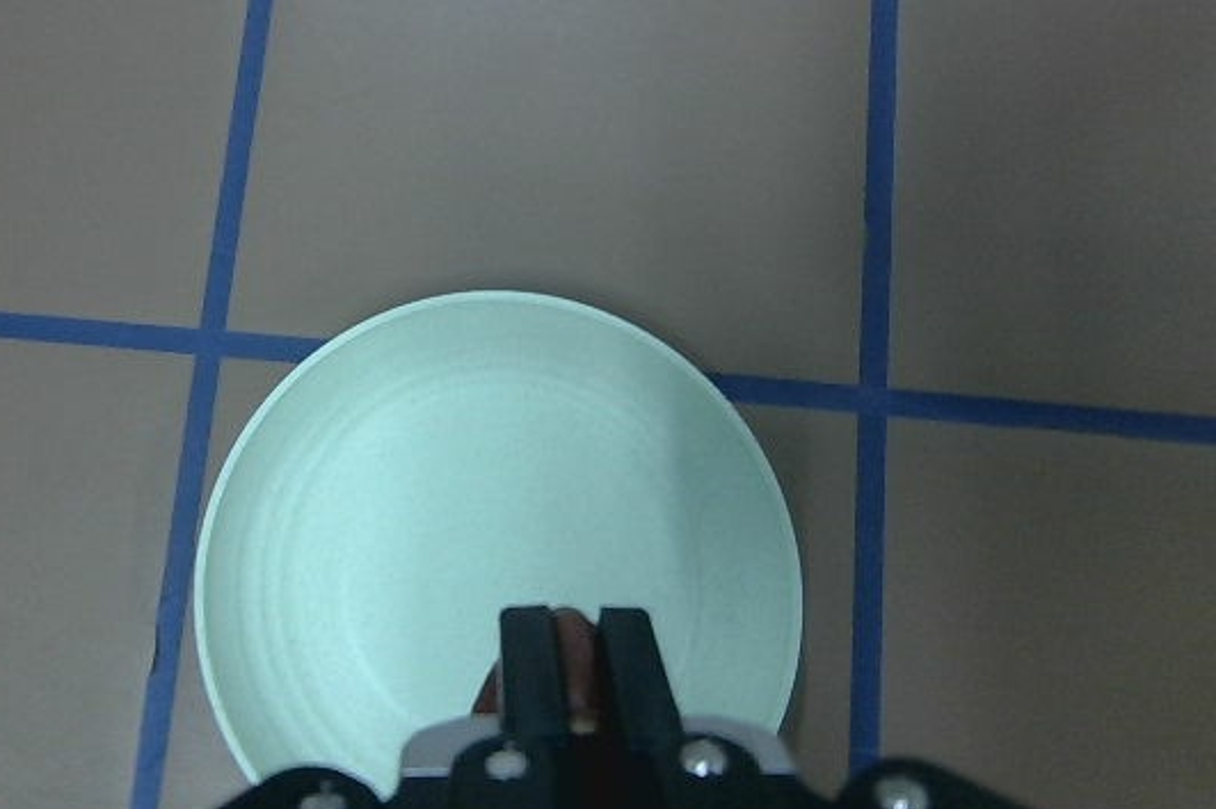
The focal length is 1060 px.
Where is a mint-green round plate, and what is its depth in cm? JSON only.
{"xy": [476, 453], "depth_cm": 37.6}
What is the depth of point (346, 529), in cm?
37.4
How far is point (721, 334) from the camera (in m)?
0.382
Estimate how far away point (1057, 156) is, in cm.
38.5
